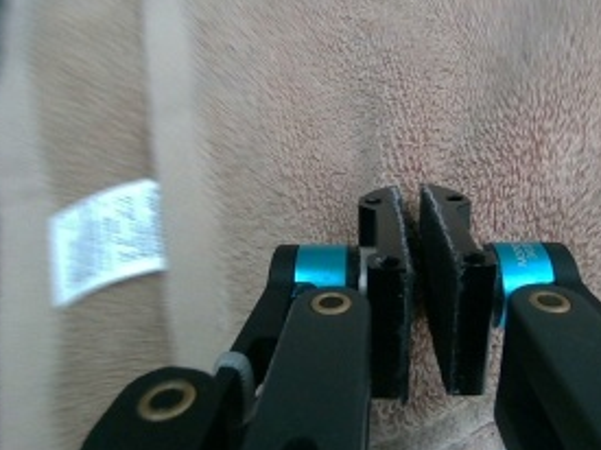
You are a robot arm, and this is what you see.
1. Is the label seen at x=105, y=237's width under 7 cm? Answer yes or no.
Yes.
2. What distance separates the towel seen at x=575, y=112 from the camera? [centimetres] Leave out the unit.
16.5
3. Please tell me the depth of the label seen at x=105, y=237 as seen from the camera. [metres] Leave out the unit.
0.150
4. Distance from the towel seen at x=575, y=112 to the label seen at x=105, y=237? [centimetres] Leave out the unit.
16.2
